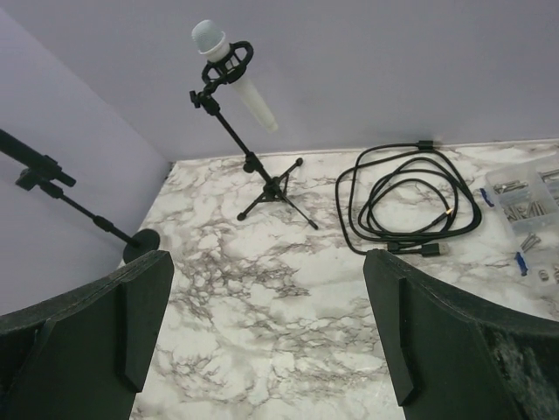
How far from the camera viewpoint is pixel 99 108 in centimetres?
88.0

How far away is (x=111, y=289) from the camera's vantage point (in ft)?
0.32

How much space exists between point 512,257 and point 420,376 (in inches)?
19.89

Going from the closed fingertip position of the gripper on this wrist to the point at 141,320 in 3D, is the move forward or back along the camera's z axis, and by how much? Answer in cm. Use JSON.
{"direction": "back", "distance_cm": 3.3}

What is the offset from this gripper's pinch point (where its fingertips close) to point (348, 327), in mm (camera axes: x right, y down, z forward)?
(113, 165, 397)

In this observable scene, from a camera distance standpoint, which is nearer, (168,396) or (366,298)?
(366,298)

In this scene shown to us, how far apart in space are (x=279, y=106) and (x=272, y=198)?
0.633ft

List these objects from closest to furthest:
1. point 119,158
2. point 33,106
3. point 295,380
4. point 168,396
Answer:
point 295,380 → point 168,396 → point 33,106 → point 119,158

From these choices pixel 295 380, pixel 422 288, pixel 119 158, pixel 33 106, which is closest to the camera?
pixel 422 288

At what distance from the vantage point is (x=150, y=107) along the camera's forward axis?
0.86m

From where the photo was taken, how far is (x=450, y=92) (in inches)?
22.06

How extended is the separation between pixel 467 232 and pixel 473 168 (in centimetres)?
13.0

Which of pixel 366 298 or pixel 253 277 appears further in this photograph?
pixel 253 277

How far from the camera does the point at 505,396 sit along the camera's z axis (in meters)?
0.06

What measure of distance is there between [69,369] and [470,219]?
1.948 ft

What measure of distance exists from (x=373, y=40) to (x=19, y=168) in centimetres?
75.9

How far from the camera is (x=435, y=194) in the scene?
604 mm

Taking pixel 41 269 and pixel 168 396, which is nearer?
pixel 168 396

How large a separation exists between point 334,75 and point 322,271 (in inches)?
13.76

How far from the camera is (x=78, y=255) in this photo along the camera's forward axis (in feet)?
2.76

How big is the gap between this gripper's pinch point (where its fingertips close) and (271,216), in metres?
0.60

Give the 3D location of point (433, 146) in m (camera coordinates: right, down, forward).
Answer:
(0.292, -0.126, 0.657)

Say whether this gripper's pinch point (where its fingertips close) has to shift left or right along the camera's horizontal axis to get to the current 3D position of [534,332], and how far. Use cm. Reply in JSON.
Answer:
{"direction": "right", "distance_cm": 4.5}

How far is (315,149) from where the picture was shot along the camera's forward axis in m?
0.80

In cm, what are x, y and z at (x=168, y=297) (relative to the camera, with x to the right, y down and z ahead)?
(-4.8, 3.6, 14.4)

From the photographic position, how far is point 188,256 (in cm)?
79.0

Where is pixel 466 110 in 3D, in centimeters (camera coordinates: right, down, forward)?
(31.6, -17.2, 58.0)
